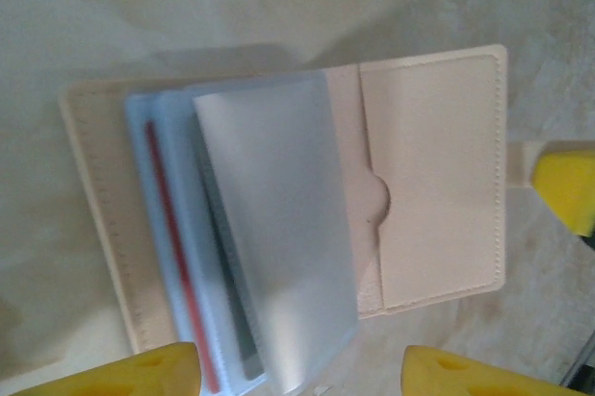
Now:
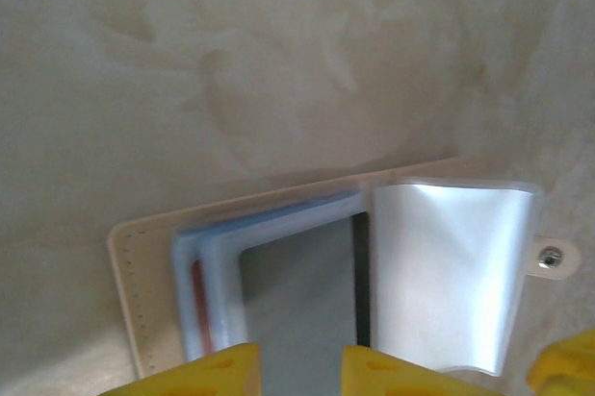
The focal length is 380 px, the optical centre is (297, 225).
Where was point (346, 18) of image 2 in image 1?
out of view
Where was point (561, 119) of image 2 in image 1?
[513, 27]
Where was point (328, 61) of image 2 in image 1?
out of view
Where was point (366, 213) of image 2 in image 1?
moved
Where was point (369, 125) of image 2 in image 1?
[297, 24]
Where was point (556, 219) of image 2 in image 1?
[523, 133]
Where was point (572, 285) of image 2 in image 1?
hidden
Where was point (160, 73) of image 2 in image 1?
out of view
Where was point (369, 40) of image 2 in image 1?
out of view
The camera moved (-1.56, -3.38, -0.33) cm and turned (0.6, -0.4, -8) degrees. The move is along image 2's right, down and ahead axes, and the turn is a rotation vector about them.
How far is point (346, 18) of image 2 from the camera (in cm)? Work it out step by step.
Same point in image 1: out of view, so can't triangulate
Depth by eye ≈ 12.6 cm
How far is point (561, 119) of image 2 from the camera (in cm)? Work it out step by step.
Same point in image 1: (513, 27)
Lens distortion: small
Corrected for the turn = (513, 27) rotated by (-0.6, 0.4, 8) degrees = (541, 63)
Shift in y = 63 - 119 = -56 px
Pixels from centre = 63 - 225 = -162 px
Depth = (focal length × move down - pixels from centre × move ahead) / shift = (380 × (-3.38) - (-162) × (-0.33)) / (-56) = (-1284.4 - 53.46) / (-56) = -1337.86 / (-56) = 23.9 cm
